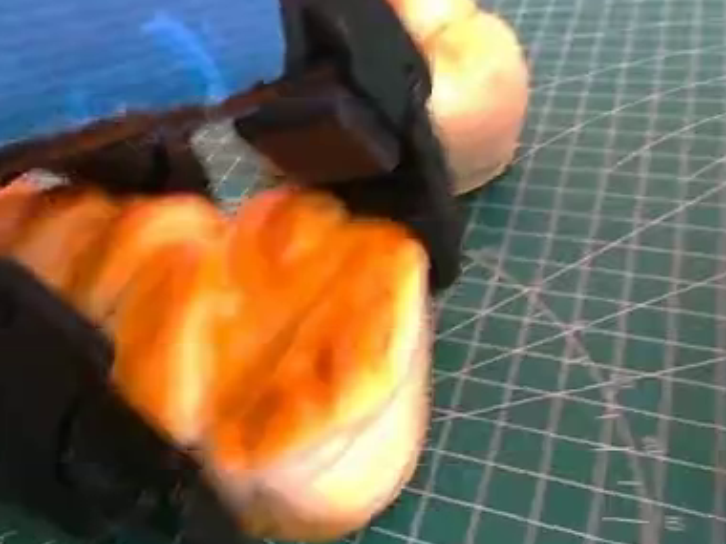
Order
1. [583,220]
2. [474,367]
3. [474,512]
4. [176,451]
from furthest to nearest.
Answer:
[583,220]
[474,367]
[474,512]
[176,451]

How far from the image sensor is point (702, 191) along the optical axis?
19.7cm

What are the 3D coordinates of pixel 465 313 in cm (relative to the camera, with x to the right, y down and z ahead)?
(2.3, 1.0, 17.4)

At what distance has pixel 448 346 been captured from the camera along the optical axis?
0.168 m

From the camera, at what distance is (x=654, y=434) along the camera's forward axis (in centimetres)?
14.8

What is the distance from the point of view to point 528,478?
0.143 m

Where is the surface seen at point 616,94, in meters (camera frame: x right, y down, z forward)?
(0.075, -0.053, 0.234)

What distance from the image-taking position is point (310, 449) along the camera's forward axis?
0.339 feet

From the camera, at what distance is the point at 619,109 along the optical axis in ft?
0.746

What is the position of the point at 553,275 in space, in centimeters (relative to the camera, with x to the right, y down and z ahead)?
(4.4, 0.1, 18.1)

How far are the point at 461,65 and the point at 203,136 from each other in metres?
0.097

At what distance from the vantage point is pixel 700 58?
24.3 centimetres

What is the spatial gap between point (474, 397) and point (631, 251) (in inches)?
2.25

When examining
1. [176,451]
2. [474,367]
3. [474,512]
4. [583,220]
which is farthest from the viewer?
[583,220]

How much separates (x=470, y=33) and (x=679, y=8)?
11.6 centimetres

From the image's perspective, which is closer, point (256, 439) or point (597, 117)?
point (256, 439)

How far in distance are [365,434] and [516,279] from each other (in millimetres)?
83

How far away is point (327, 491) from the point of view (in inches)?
4.24

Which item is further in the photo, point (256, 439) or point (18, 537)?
point (18, 537)

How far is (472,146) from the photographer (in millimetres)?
189

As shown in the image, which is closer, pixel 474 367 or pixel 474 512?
pixel 474 512

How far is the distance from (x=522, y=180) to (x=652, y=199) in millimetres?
32
